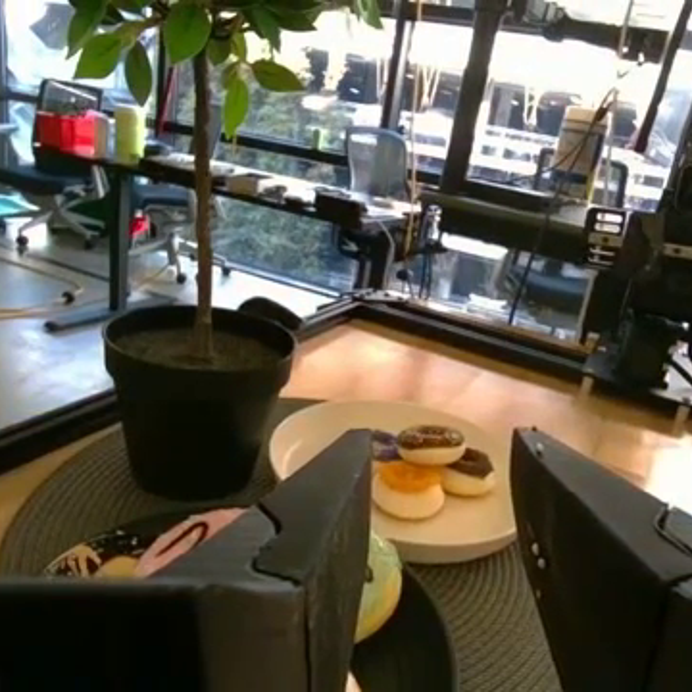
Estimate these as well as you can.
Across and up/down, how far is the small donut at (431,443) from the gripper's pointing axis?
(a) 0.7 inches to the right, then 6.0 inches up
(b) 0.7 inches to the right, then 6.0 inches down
(b)
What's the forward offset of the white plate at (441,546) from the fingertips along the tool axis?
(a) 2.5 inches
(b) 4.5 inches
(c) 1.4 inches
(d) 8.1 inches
(d)
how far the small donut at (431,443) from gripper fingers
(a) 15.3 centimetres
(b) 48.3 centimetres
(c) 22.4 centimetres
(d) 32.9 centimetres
(d)
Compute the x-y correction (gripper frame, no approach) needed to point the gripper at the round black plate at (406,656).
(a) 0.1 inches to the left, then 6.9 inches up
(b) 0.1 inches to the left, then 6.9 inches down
(b)
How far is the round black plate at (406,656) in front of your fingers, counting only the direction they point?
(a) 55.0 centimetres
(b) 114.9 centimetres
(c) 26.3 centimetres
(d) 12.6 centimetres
(d)
